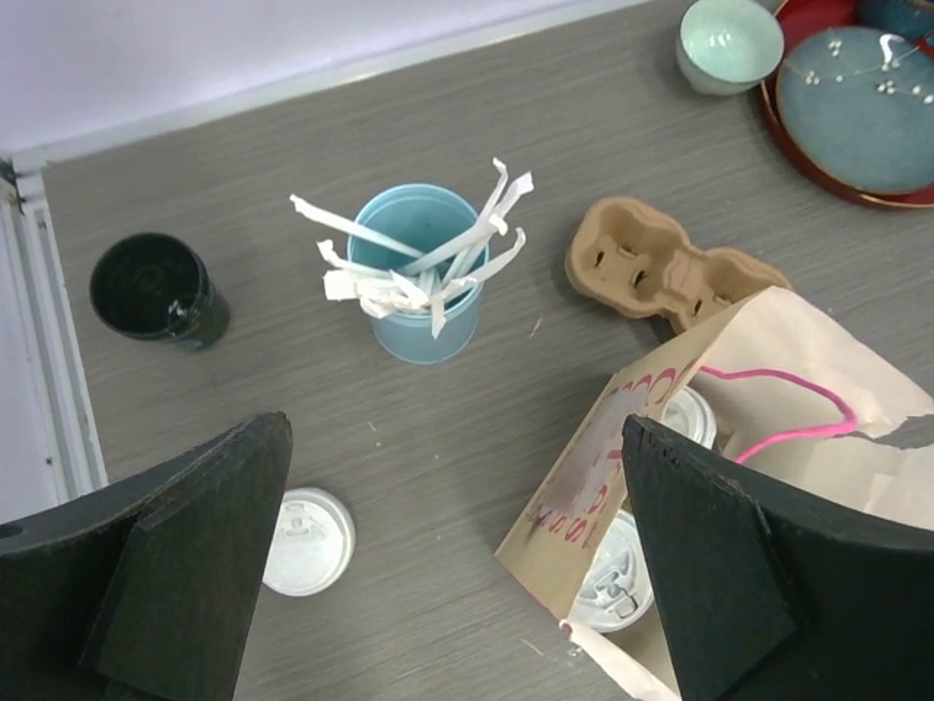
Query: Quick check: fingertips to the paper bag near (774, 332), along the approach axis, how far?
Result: 5.3 inches
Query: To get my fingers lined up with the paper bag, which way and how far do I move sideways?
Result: right: 7.1 inches
